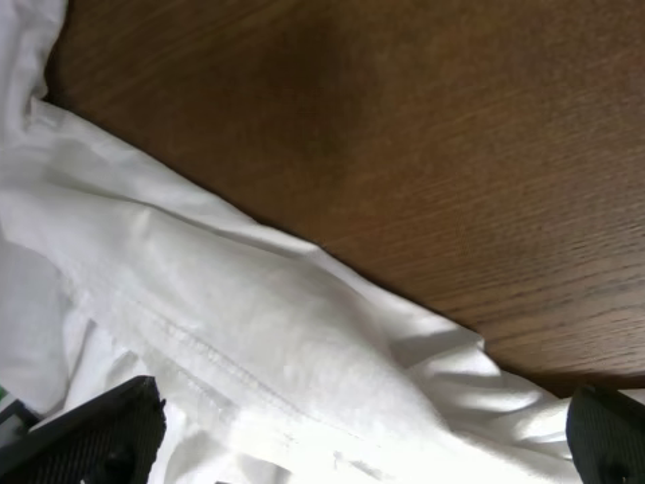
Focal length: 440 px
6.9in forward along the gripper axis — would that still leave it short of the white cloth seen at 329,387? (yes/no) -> No
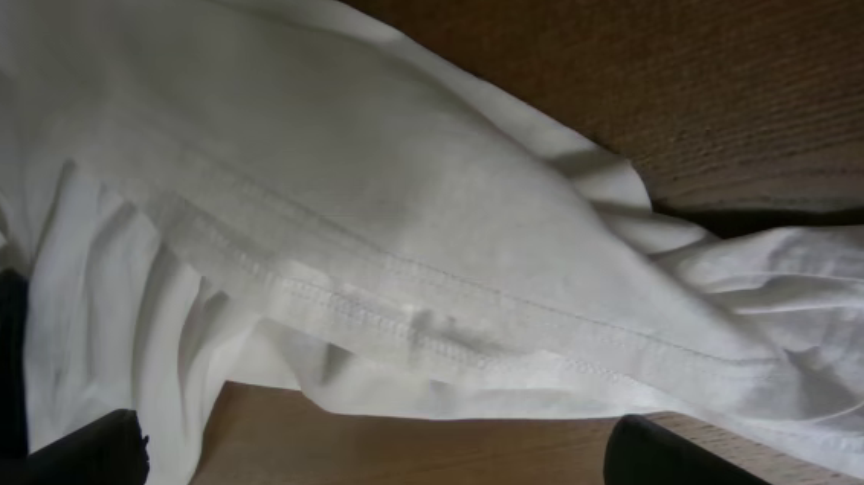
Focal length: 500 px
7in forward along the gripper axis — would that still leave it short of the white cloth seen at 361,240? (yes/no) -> No
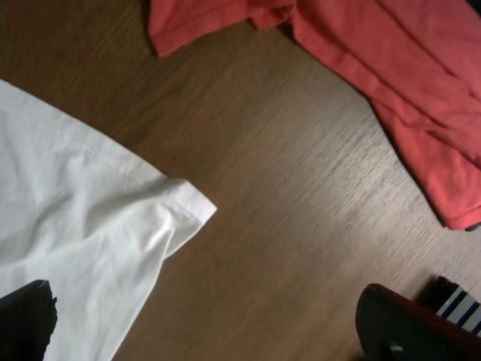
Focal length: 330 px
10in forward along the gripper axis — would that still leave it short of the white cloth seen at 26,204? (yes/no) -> No
